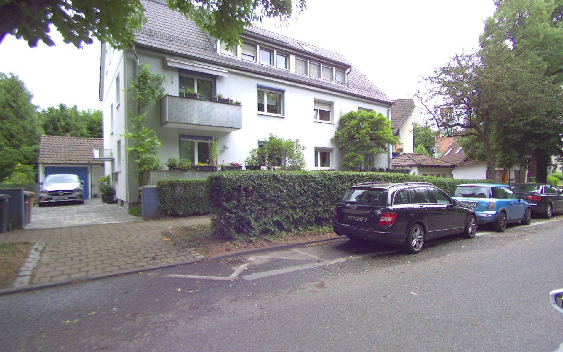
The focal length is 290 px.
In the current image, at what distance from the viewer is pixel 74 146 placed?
19.7 m

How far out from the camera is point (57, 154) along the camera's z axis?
60.5 ft

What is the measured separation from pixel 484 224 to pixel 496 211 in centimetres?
106

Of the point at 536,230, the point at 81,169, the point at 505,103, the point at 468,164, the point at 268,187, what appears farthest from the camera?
the point at 468,164

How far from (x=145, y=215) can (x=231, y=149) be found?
5961 millimetres

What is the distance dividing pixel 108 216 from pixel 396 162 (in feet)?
75.4

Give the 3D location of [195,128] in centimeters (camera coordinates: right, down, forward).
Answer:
(-410, -223, 1339)

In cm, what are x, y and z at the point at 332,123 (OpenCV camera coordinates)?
(316, -343, 1871)

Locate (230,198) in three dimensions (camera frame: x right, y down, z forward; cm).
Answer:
(-119, 44, 645)

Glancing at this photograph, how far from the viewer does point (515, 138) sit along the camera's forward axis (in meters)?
19.0

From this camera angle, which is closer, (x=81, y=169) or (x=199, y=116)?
(x=199, y=116)

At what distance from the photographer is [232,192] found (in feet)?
20.9

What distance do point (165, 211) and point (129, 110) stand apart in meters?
4.55

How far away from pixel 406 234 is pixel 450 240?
7.01ft

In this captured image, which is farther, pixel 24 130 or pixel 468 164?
pixel 468 164

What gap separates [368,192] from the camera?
6.40 m

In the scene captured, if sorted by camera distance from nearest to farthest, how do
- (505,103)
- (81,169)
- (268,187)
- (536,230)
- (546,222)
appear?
1. (268,187)
2. (536,230)
3. (546,222)
4. (505,103)
5. (81,169)

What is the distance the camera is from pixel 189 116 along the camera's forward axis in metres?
12.1

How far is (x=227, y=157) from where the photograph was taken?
1435cm

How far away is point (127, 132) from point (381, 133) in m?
13.2

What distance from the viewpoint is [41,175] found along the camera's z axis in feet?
58.3

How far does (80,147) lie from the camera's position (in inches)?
784
